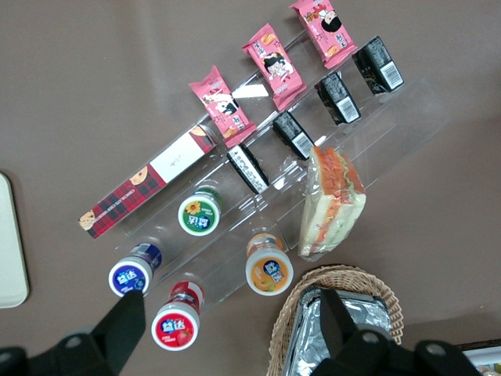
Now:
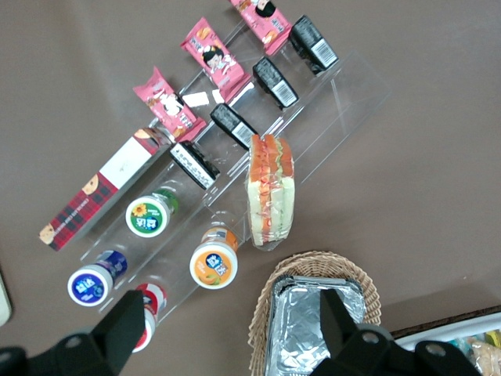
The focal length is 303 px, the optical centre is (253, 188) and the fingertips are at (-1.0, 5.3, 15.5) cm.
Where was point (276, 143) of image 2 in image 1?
[339, 158]
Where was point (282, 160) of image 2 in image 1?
[349, 176]
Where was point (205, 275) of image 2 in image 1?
[261, 281]
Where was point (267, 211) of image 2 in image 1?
[328, 224]
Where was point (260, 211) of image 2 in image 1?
[322, 223]
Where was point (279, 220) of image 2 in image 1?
[334, 234]
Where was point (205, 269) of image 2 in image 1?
[261, 275]
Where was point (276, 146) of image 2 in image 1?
[340, 161]
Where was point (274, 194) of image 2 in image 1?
[344, 209]
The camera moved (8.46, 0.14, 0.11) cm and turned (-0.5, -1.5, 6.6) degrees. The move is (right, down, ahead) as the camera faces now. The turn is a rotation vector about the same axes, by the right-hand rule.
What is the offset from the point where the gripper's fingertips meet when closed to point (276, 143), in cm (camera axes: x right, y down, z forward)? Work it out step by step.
Same point in image 1: (339, 158)
Lens distortion: small
Without the rotation = (339, 158) rotated by (0.5, 1.5, -6.6) degrees = (343, 145)
Shift in x = 343 - 276 = 67 px
Pixels from centre = 343 - 253 = 90 px
Depth = (focal length * move right - pixels from centre * move ahead) / shift = (303 * 8.46 - 90 * 0.11) / 67 = (2563.38 - 9.9) / 67 = 2553.48 / 67 = 38.1 cm
Right of the camera = (x - centre x) * depth / focal length = (276 - 253) * 38.1 / 303 = 2.9 cm
Down from the camera = (y - centre y) * depth / focal length = (143 - 188) * 38.1 / 303 = -5.7 cm
From the fingertips = (right, down, depth) - fingertips = (2.9, -5.7, 38.1) - (-1.0, 5.3, 15.5) = (3.9, -11.0, 22.6) cm
Between the fingers? no
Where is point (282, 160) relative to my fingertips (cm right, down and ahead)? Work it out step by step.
Same point in image 1: (349, 176)
Lens distortion: small
Without the rotation = (349, 176) rotated by (0.5, 1.5, -6.6) degrees = (356, 162)
Shift in x = 356 - 282 = 74 px
Pixels from centre = 356 - 253 = 103 px
Depth = (focal length * move right - pixels from centre * move ahead) / shift = (303 * 8.46 - 103 * 0.11) / 74 = (2563.38 - 11.33) / 74 = 2552.05 / 74 = 34.5 cm
Right of the camera = (x - centre x) * depth / focal length = (282 - 253) * 34.5 / 303 = 3.3 cm
Down from the camera = (y - centre y) * depth / focal length = (160 - 188) * 34.5 / 303 = -3.2 cm
From the fingertips = (right, down, depth) - fingertips = (3.3, -3.2, 34.5) - (-1.0, 5.3, 15.5) = (4.3, -8.5, 19.0) cm
Between the fingers? no
